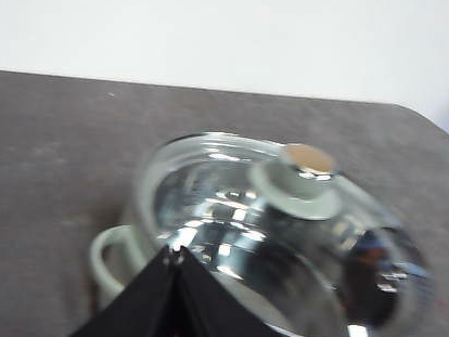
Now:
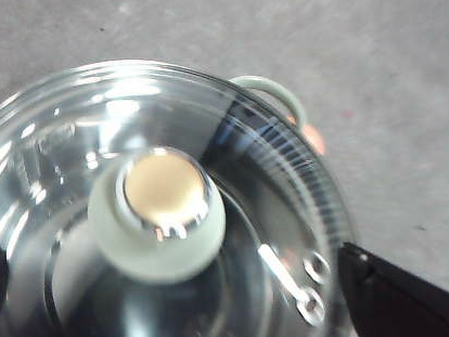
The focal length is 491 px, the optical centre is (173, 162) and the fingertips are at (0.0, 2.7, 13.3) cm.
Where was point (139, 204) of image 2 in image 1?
[295, 160]
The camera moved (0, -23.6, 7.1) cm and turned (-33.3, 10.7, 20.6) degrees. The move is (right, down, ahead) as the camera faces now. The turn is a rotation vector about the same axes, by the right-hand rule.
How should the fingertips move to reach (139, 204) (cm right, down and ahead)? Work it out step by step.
Same point in image 1: (295, 160)
Lens distortion: small
With the camera's turn undone = (295, 160) rotated by (33.3, -10.7, -20.6) degrees = (147, -190)
Disparity in y = -190 − 204 = -394 px
Pixels from centre = -190 − 162 = -352 px
Depth = (focal length × move down − pixels from centre × move ahead) ÷ disparity = (491 × (-23.6) − (-352) × 7.1) ÷ (-394) = (-11587.6 − (-2499.2)) ÷ (-394) = -9088.4 ÷ (-394) = 23.1 cm
Right of the camera = (x − centre x) × depth ÷ focal length = (139 − 173) × 23.1 ÷ 491 = -1.6 cm
Down from the camera = (y − centre y) × depth ÷ focal length = (204 − 162) × 23.1 ÷ 491 = 2.0 cm
Offset = (right, down, depth) − fingertips = (-1.6, 2.0, 23.1) − (0.0, 2.7, 13.3) = (-1.6, -0.7, 9.8) cm
Between the fingers? no
